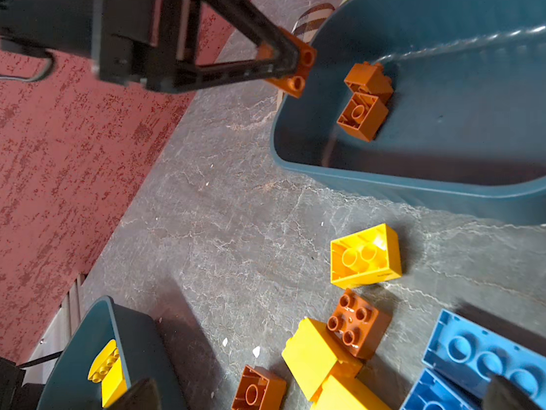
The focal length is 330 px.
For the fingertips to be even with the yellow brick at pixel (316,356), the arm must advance 9.2 centimeters.
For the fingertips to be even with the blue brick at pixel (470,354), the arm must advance 6.4 centimeters.
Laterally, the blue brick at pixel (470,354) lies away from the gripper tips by 8.6 centimeters right.
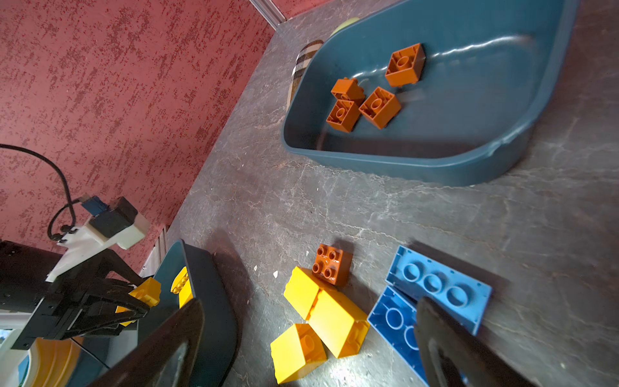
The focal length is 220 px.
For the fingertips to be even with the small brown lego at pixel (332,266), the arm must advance 9.7 centimeters.
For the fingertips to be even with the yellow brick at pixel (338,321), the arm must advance 5.2 centimeters.
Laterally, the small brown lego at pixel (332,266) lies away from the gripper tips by 2.9 centimeters right.
